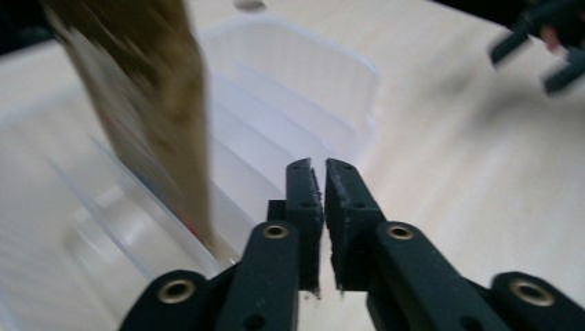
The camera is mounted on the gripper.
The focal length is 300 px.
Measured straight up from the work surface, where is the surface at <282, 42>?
5.4 cm
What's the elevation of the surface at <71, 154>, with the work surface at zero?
2.5 cm
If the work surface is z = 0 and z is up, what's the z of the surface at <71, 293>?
0.0 cm
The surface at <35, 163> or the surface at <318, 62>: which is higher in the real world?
the surface at <318, 62>
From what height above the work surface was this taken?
21.5 cm
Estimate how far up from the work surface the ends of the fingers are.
12.3 cm
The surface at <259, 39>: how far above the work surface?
4.5 cm
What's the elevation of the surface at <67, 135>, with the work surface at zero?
4.0 cm
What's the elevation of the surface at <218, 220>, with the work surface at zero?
0.0 cm
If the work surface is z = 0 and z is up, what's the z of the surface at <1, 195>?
1.8 cm
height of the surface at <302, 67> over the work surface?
3.7 cm
